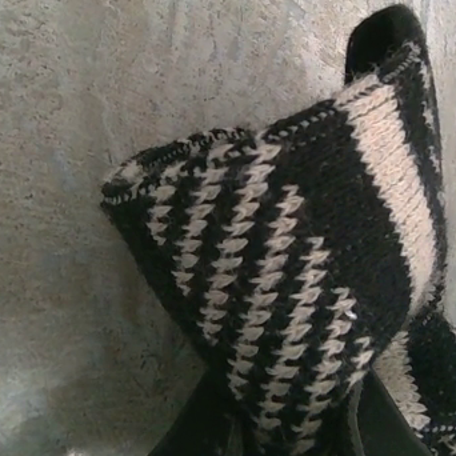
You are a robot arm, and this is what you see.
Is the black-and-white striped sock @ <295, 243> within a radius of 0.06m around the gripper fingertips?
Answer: yes
